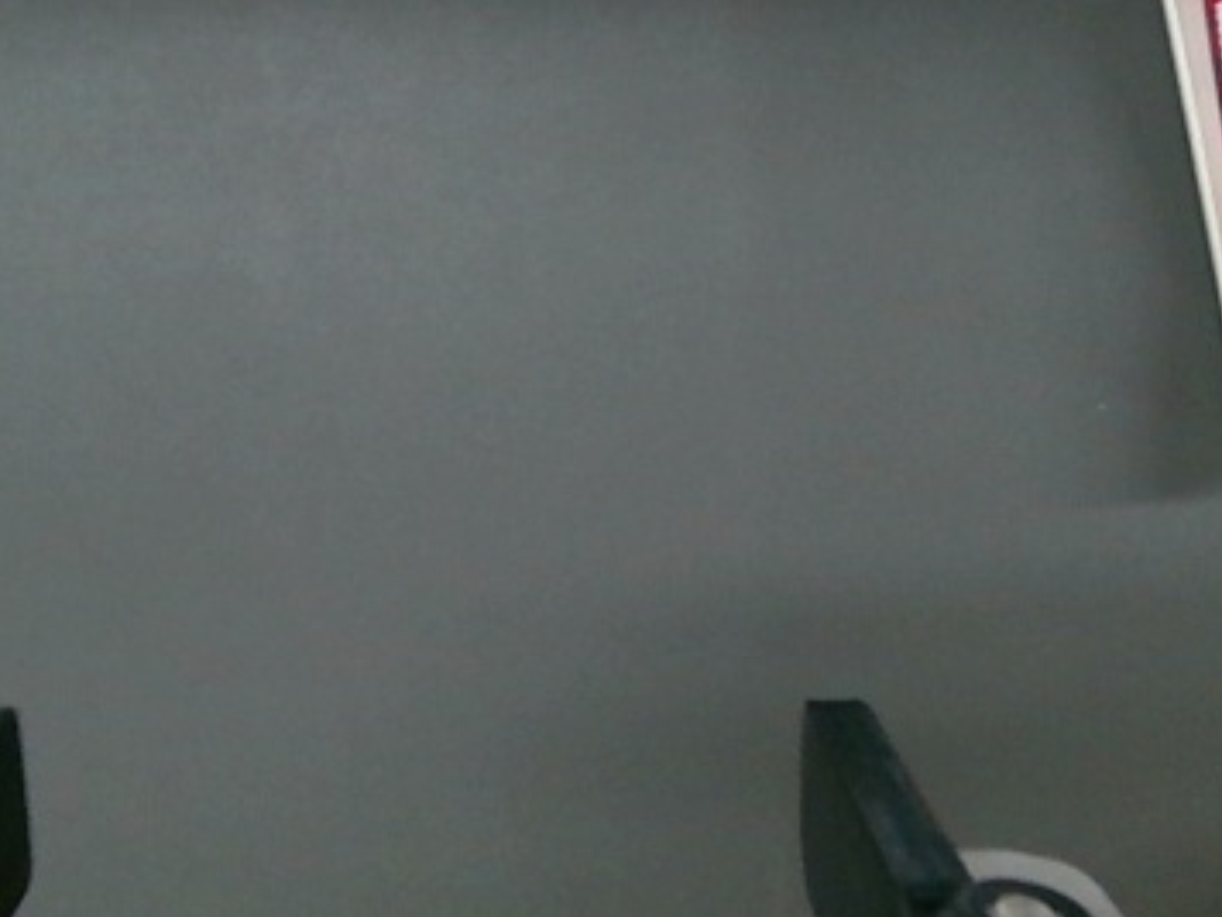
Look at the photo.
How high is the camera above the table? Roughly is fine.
0.60 m

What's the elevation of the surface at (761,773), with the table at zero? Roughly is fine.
0.00 m

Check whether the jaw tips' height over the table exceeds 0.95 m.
no

